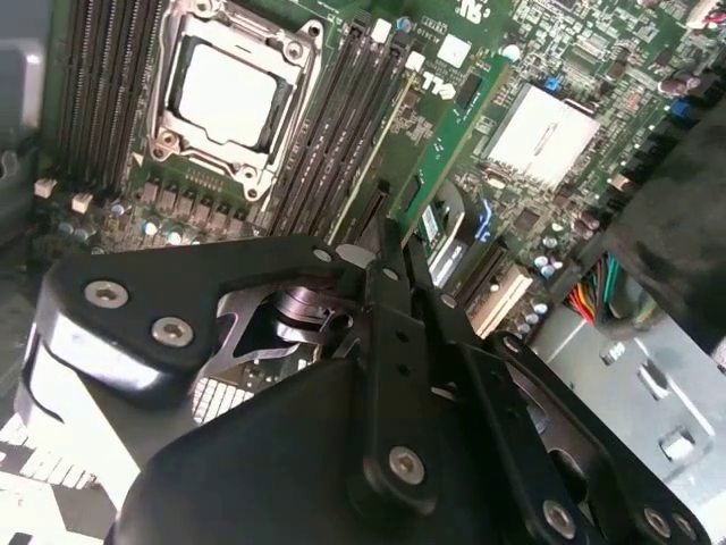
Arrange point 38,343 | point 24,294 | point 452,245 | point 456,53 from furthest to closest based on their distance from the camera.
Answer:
point 24,294 → point 456,53 → point 452,245 → point 38,343

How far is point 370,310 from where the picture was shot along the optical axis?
0.102 m

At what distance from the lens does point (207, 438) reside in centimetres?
6.4

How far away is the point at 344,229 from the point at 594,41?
16.3 cm

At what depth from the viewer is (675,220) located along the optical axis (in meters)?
0.205

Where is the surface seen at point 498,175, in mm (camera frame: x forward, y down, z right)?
(255, -53, 78)

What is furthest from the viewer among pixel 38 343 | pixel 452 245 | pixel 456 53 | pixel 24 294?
pixel 24 294

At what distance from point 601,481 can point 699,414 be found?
0.139m

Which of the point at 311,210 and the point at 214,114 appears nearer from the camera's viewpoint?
the point at 214,114

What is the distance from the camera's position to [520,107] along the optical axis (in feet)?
0.748

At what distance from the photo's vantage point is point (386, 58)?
22.2cm

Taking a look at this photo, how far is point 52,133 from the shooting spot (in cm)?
24.6

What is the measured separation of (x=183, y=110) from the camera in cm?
23.4

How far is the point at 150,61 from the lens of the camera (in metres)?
0.228

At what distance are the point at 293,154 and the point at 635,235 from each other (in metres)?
0.184

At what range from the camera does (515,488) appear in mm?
69

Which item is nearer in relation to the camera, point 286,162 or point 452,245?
point 452,245

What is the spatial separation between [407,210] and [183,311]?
101mm

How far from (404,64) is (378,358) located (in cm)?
18.5

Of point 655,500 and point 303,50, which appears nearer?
point 655,500

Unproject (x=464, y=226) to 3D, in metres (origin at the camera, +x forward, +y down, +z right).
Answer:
(0.199, -0.019, 0.046)

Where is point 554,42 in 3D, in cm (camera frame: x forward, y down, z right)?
(22.1, -11.3, 9.6)

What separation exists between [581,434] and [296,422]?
2.57 inches
